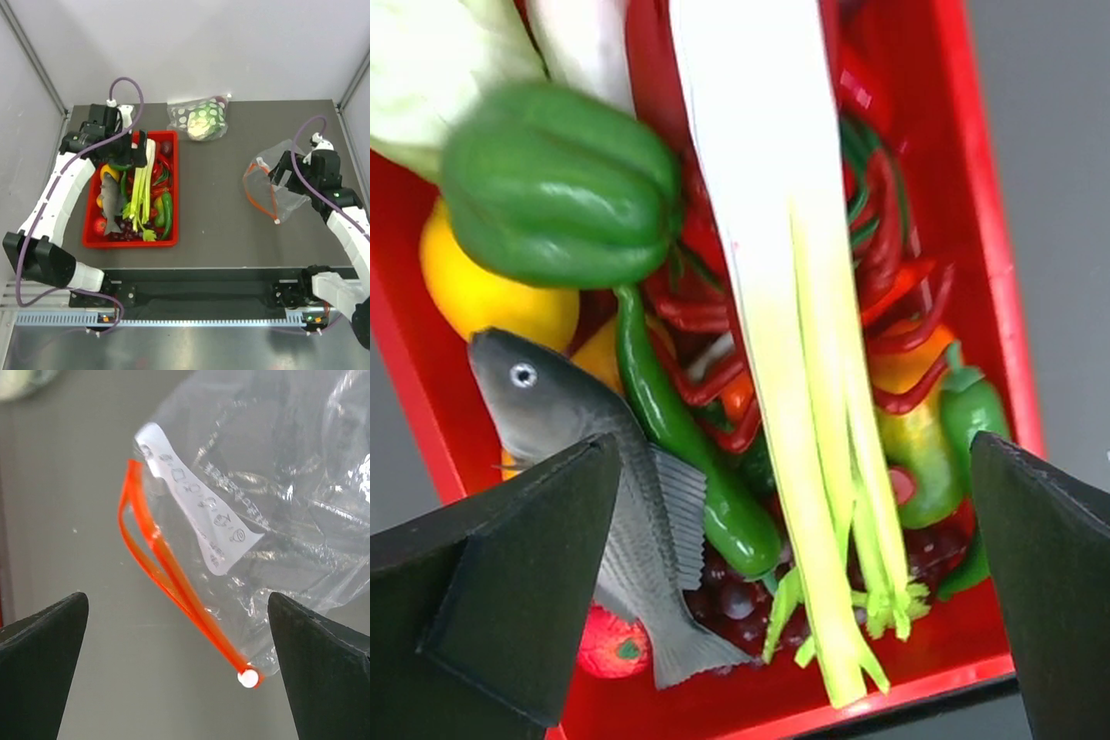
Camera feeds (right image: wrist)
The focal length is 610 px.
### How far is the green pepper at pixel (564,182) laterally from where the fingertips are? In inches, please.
That's 3.3 in to the left.

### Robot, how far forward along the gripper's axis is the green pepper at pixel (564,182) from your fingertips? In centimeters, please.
About 11.3 cm along the axis.

